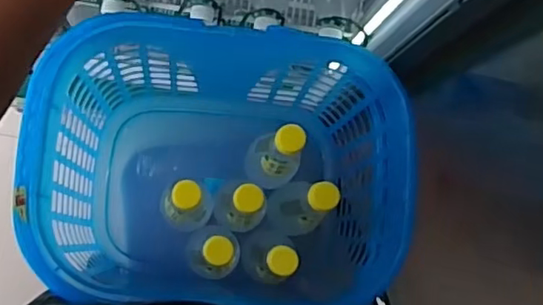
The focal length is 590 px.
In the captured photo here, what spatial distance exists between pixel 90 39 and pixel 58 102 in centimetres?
7.6

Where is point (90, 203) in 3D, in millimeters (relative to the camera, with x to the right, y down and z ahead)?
(-248, 70, 787)

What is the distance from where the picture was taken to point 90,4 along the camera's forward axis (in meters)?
0.857

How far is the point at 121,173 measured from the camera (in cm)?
82.7

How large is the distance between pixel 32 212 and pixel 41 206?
13mm

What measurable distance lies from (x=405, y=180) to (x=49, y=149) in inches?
14.61

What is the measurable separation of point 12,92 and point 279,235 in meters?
0.556

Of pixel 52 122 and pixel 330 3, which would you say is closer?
pixel 52 122

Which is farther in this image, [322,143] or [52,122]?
[322,143]

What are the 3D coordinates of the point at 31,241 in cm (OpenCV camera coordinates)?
(-23.8, 8.8, 56.5)

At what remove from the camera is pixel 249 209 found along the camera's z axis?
0.615 meters

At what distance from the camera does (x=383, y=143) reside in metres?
0.694

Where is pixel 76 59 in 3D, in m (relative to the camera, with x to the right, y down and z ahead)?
(-0.209, -0.099, 0.619)

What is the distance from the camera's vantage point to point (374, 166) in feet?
2.330

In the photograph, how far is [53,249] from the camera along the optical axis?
58.2 centimetres

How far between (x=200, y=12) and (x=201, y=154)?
0.659 ft

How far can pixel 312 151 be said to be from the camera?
858 millimetres

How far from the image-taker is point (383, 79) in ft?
2.170

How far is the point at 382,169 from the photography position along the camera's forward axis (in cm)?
69.1

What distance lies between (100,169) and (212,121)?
17.3 centimetres
